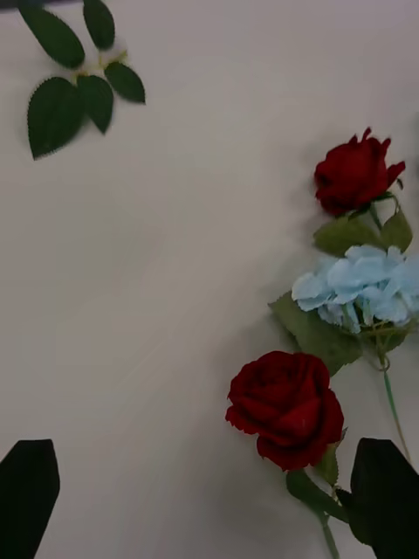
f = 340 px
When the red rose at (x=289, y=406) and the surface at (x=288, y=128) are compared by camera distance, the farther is the surface at (x=288, y=128).
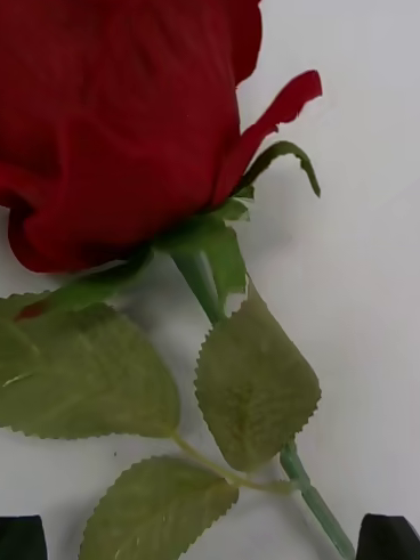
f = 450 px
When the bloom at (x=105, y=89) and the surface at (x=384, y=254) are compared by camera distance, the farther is the surface at (x=384, y=254).
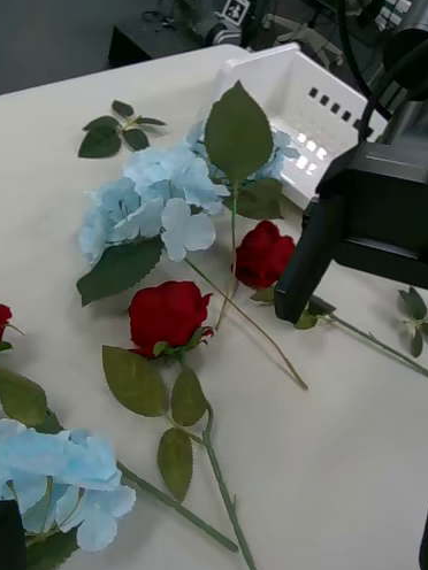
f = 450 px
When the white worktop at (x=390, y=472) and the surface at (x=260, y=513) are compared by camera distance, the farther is the white worktop at (x=390, y=472).
